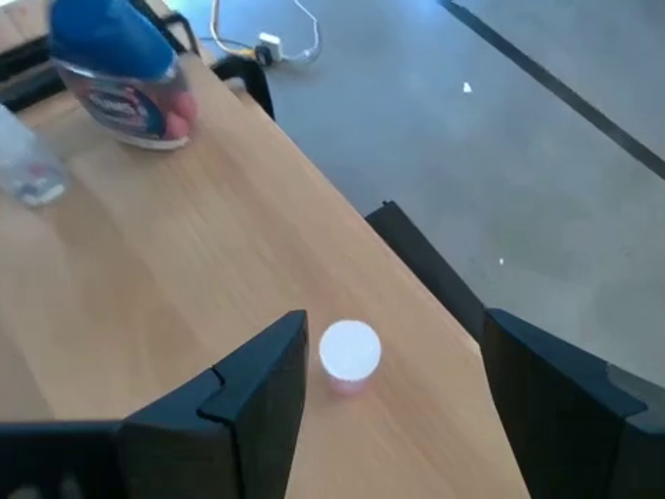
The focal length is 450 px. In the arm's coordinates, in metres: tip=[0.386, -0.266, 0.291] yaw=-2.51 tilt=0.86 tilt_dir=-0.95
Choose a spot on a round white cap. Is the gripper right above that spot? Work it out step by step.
Round white cap: at (348, 341)
Where the gripper would land: (375, 417)
Gap right in the picture ~ -0.014 m
Gap up in the picture ~ 0.021 m
Picture right, in the arm's axes = (cos(yaw), sin(yaw)) = (cos(-2.51), sin(-2.51)) = (-0.807, -0.590)
Picture up, in the arm's axes = (-sin(yaw), cos(yaw)) = (0.590, -0.807)
Move = gap right * picture right + gap up * picture up = -0.014 * (-0.807, -0.590) + 0.021 * (0.590, -0.807) = (0.024, -0.009) m
New position = tip + move = (0.386, -0.266) + (0.024, -0.009) = (0.410, -0.275) m
Distance to move = sqrt(0.024**2 + (-0.009)**2) = 0.026 m
Lined up (within 0.02 m)? 0.026 >= 0.02, so no
